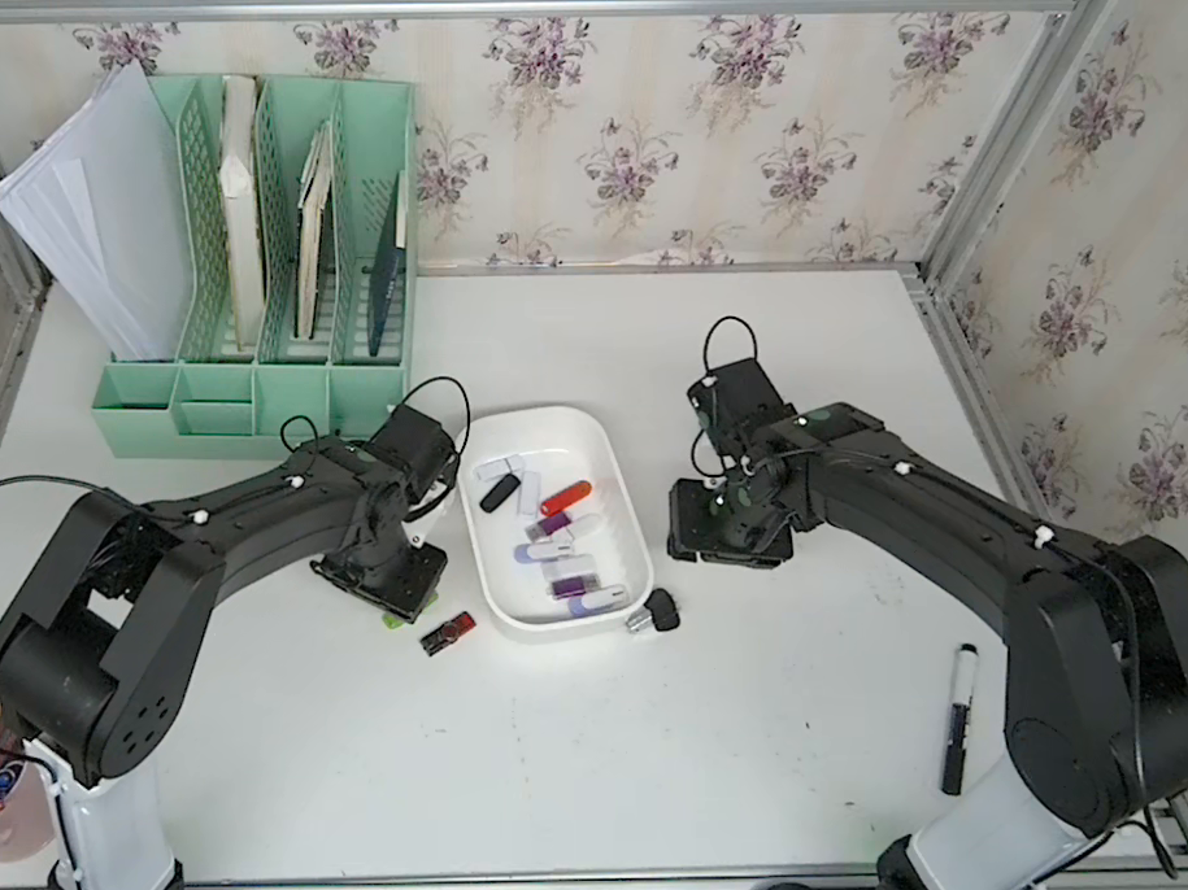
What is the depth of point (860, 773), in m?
0.83
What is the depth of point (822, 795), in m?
0.83
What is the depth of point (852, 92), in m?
1.09
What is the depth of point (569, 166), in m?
1.17
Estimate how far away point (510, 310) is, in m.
1.24
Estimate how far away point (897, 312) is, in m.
1.22
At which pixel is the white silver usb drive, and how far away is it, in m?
(270, 641), 0.913 m
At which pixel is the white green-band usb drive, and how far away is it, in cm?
(412, 712), 87.1 cm
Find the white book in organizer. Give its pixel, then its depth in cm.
(238, 177), 94.0 cm
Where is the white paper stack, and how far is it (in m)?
(103, 206), 0.967 m
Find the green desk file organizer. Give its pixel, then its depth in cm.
(295, 213), 100.4 cm
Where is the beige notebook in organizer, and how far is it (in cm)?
(323, 151), 106.7 cm
